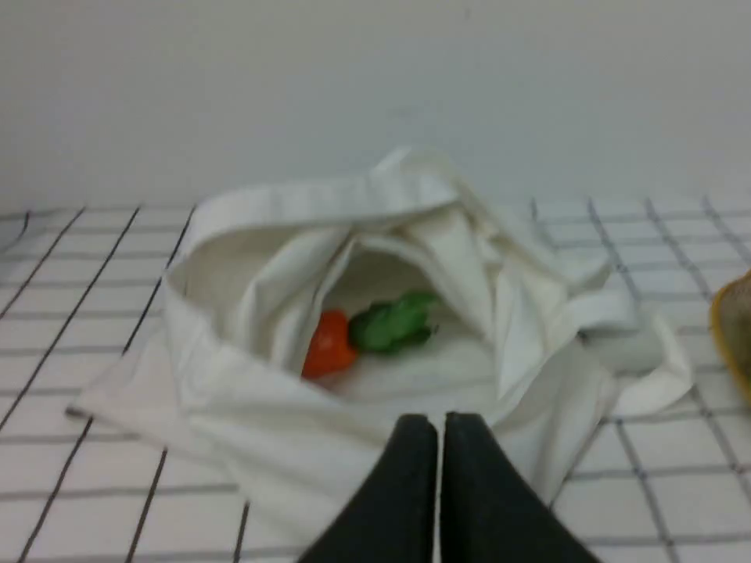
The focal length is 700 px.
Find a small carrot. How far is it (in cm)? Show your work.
Pixel: (330, 343)
Opposite edges: (325, 376), (344, 314)
Span in pixels = sqrt((344 - 325)^2 + (376 - 314)^2) = 65 px
Physical span: about 3.7 cm
Depth = focal length * physical span / span in pixels = 700 * 3.7 / 65 = 39.8 cm
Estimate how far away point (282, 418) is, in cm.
27.1
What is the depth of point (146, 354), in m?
0.409
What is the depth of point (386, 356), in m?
0.427
